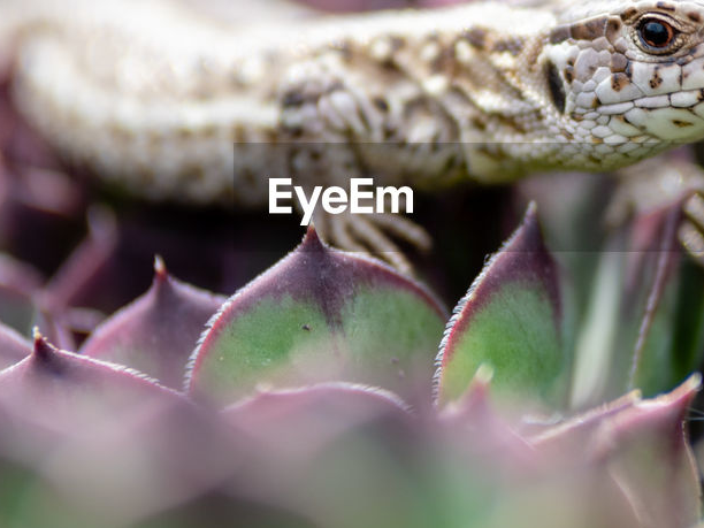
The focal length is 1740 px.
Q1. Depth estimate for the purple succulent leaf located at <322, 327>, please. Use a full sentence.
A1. The distance between the lens and the purple succulent leaf located at <322, 327> is 9.4 cm.

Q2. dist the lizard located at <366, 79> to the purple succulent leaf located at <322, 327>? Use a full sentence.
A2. Measured point to point, the lizard located at <366, 79> and the purple succulent leaf located at <322, 327> are 3.8 cm apart.

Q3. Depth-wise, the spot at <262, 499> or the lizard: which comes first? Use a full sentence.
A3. Between the spot at <262, 499> and the lizard, the one more in the foreground is the spot at <262, 499>.

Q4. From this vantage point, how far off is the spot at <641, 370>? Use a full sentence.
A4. From where the picture was taken, the spot at <641, 370> is about 9.9 cm away.

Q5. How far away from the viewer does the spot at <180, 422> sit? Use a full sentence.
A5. The range from the camera to the spot at <180, 422> is 8.2 cm.

